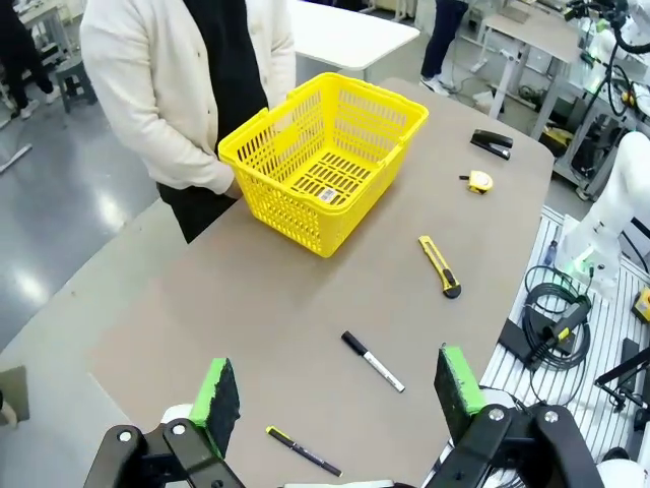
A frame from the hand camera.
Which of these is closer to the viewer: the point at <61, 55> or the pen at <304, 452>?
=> the pen at <304, 452>
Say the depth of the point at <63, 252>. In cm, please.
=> 172.7 cm
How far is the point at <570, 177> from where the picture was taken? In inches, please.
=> 81.2 in
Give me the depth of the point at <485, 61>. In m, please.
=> 3.207 m
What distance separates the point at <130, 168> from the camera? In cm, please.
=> 211.8 cm
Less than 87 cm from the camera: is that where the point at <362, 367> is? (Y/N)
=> Y
